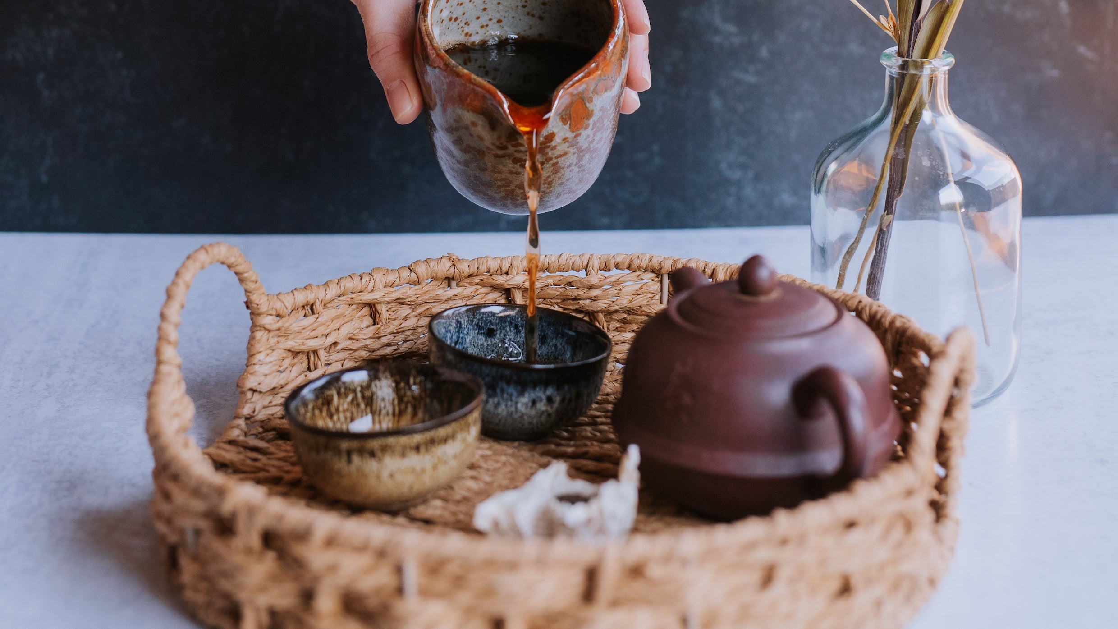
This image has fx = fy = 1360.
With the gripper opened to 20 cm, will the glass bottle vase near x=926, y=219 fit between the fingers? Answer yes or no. yes
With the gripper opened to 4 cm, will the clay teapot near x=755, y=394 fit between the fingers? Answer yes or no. no
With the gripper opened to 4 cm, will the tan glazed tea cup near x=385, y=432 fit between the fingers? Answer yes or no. no
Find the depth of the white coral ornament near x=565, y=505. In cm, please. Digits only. 50.7
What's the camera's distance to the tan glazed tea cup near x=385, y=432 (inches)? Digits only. 19.7
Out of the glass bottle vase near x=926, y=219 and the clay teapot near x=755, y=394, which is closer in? clay teapot
